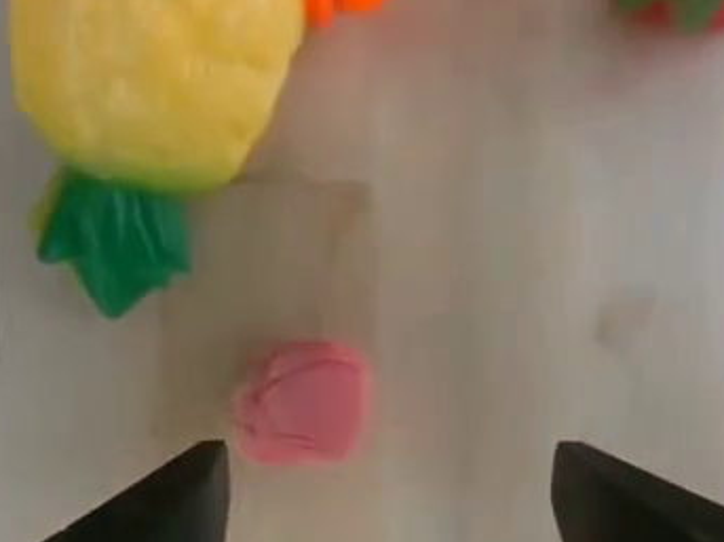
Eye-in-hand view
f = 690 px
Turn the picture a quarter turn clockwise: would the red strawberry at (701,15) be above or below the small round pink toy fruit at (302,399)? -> Below
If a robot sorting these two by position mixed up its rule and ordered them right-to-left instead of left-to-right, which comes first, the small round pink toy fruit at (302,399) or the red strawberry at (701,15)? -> The red strawberry
